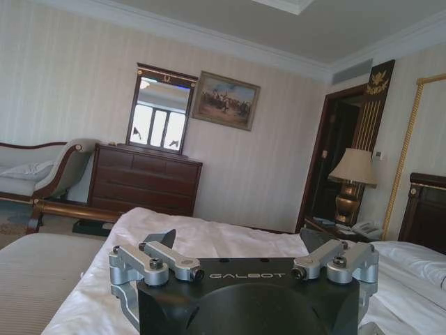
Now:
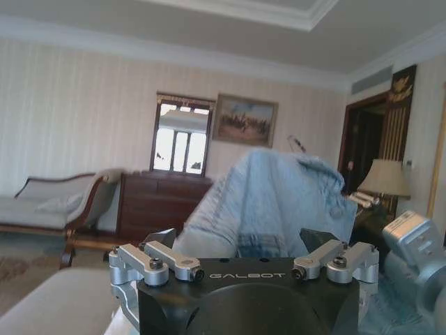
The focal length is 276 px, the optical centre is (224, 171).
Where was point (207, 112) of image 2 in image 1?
[188, 89]
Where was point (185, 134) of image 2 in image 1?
[164, 111]
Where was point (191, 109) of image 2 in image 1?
[172, 85]
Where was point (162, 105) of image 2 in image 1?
[142, 78]
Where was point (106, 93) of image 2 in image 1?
[82, 58]
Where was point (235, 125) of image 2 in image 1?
[216, 105]
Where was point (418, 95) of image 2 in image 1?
[393, 90]
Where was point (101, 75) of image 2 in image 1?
[78, 39]
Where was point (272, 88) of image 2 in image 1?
[256, 70]
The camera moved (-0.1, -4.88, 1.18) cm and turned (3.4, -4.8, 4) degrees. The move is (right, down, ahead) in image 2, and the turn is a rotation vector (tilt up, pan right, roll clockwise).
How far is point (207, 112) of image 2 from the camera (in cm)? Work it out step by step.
In image 1: (188, 89)
Lens distortion: small
Corrected for the turn = (188, 89) rotated by (-3.4, 4.8, -4) degrees = (207, 109)
Parallax in y = 109 - 112 = -3 px, too small to triangulate
Depth by eye ≈ 352.5 cm
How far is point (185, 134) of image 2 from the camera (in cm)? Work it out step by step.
In image 1: (164, 111)
Lens distortion: small
Corrected for the turn = (164, 111) rotated by (-3.4, 4.8, -4) degrees = (185, 132)
Parallax in y = 132 - 134 = -2 px, too small to triangulate
Depth by eye ≈ 350.7 cm
